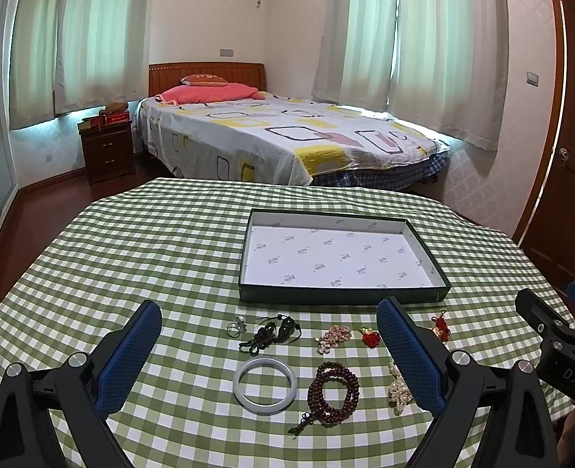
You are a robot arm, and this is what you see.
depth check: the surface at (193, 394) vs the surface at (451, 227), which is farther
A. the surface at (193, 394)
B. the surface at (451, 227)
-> B
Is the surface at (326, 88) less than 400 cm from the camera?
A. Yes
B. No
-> A
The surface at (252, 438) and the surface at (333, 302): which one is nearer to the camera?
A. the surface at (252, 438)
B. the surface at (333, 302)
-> A
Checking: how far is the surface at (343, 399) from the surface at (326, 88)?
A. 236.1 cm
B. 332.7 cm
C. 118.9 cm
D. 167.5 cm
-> A
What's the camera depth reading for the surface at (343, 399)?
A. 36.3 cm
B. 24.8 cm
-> B
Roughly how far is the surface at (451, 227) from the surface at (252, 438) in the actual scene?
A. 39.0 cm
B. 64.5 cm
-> B
